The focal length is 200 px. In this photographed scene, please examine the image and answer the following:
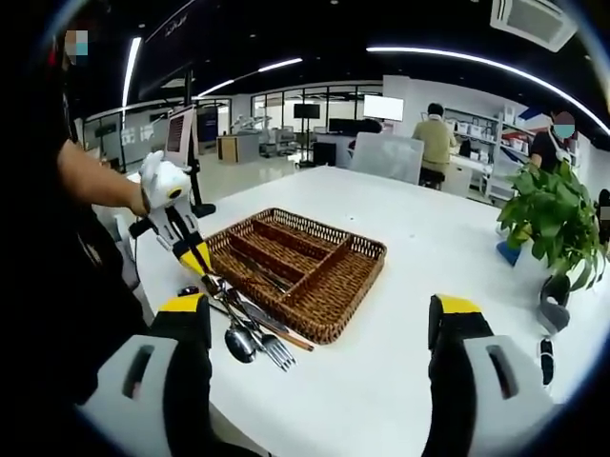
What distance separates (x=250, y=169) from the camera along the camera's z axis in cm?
446.6

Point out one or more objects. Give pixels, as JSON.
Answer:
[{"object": "potted plant", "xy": [548, 214]}, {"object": "basket", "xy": [348, 295]}]

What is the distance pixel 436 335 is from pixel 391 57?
17.042 ft

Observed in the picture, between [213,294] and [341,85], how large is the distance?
6326mm

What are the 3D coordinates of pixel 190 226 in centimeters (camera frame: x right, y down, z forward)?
(-20.6, 2.3, 28.3)

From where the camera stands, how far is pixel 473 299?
11.84 inches

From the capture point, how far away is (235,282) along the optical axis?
34.5cm

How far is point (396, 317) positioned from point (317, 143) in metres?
4.864

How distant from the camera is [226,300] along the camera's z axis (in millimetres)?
318

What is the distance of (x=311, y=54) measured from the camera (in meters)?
3.639

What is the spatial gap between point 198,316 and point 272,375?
0.214m

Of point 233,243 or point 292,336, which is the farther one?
point 233,243

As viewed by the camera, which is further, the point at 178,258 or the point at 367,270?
the point at 367,270

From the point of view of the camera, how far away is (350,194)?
2.746 ft

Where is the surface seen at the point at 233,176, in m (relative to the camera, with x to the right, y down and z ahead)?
(-1.743, -0.759, 3.974)

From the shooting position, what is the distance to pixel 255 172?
4226 mm

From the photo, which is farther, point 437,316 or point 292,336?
point 292,336

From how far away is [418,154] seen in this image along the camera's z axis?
3.390 feet
